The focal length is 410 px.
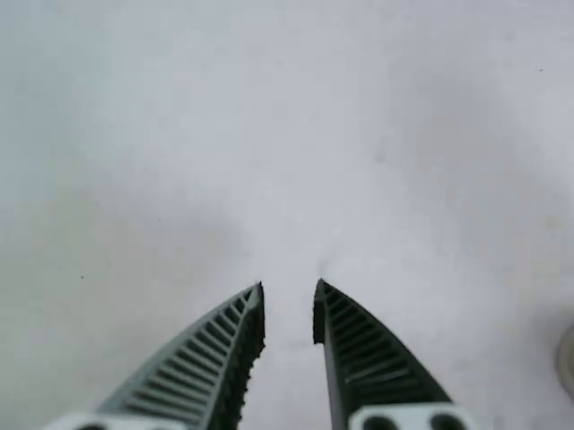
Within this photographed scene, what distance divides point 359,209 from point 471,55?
104 millimetres

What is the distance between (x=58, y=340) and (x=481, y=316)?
0.188m

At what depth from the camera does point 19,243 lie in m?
0.173

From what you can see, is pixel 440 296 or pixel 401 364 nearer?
pixel 401 364

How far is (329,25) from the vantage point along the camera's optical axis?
0.207m

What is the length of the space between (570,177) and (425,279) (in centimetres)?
9.7

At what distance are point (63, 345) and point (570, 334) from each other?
0.232 m

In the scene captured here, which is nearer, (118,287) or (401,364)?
(401,364)

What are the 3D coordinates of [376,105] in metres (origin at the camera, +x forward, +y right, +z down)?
(0.203, 0.049, -0.052)

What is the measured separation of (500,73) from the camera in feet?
0.705

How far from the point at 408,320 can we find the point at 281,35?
15.0cm

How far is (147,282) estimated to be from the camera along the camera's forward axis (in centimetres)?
17.7

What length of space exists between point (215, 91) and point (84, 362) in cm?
13.2

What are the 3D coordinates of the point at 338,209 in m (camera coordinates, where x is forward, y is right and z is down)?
(0.192, 0.029, 0.000)

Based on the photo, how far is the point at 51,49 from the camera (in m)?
0.188

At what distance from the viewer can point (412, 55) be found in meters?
0.210

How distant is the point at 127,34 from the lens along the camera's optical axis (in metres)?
0.193

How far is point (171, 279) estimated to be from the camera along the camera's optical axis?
0.178 m

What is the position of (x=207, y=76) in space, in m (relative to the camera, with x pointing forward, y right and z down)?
(0.195, -0.033, -0.064)

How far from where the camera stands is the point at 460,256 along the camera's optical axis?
196 mm
